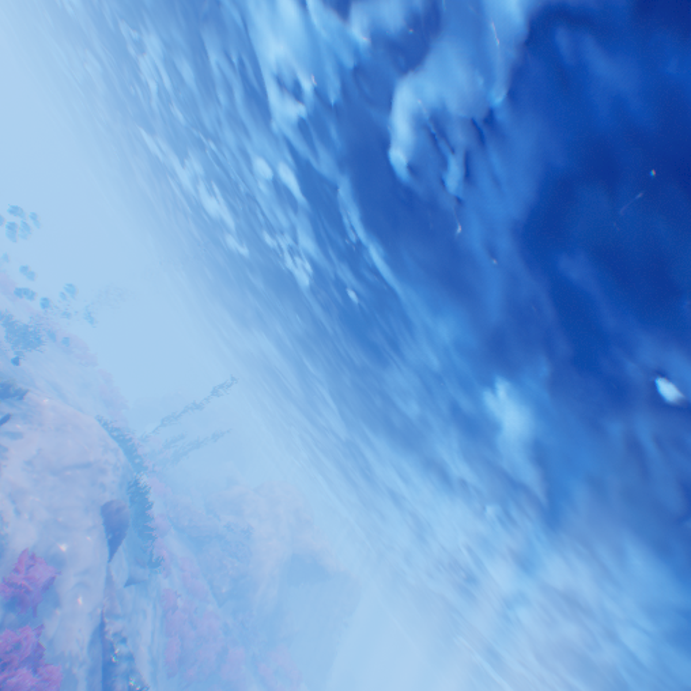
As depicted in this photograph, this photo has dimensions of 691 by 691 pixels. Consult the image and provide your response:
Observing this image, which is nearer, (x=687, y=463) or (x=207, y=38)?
(x=687, y=463)

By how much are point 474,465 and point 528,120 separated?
425 inches

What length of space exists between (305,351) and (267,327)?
490cm

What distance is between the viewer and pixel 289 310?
21714mm

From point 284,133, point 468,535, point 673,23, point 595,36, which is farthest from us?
point 468,535

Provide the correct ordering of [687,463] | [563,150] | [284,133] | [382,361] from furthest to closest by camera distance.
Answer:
[382,361]
[284,133]
[687,463]
[563,150]

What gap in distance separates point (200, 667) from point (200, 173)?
23.0 metres

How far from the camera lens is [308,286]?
17.9 m

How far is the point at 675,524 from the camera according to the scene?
8775 mm

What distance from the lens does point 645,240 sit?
21.2 ft

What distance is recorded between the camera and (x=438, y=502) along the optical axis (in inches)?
756

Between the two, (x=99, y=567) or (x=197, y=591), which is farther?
(x=197, y=591)

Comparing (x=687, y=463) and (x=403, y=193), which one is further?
(x=403, y=193)

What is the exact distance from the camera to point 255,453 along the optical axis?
5711 cm

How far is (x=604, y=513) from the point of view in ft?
34.0

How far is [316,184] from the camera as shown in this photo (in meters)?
13.1

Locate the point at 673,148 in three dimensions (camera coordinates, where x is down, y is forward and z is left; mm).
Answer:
(-2418, 5629, -4064)

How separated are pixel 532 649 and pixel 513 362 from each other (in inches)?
681

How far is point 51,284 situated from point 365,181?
66.6 metres

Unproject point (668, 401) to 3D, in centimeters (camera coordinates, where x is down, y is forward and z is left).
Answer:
(98, 749, -548)

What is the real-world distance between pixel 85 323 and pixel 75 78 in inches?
1902

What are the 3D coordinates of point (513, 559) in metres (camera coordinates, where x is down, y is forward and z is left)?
(8.04, 16.02, -6.26)

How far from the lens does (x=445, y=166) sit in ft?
28.7
